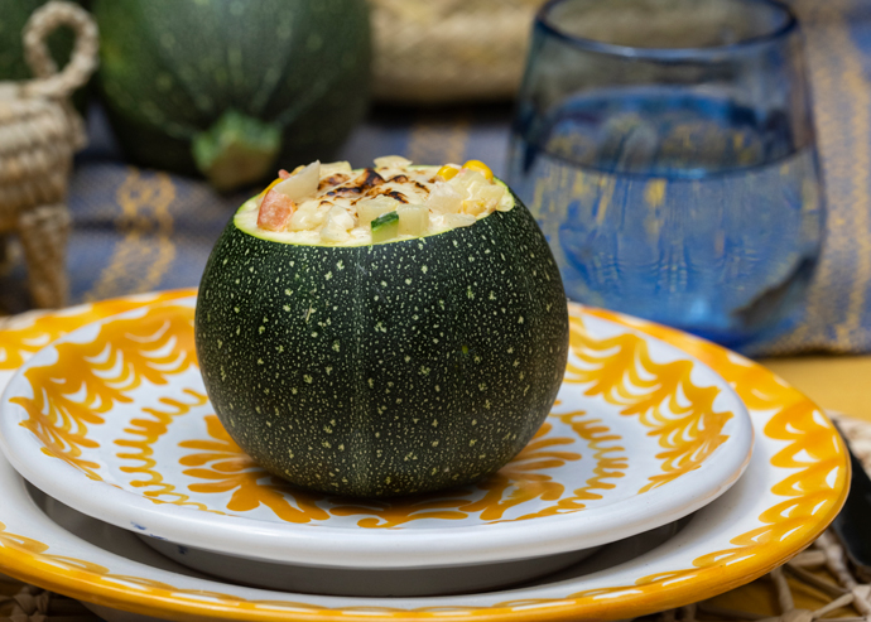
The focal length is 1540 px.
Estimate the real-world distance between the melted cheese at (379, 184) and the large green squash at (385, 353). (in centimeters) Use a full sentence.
The segment joining the melted cheese at (379, 184) and the large green squash at (385, 353) has a length of 5.6 cm.
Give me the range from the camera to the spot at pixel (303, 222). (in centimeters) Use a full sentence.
The z-distance from the camera to the spot at pixel (303, 222) is 43.3 cm.
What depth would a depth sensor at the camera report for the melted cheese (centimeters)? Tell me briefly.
The depth of the melted cheese is 44.7 cm.
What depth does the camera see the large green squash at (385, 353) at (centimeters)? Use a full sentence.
The picture puts the large green squash at (385, 353) at a depth of 41.8 cm.
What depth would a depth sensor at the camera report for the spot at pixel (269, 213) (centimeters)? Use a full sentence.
The spot at pixel (269, 213) lies at roughly 43.7 cm from the camera.
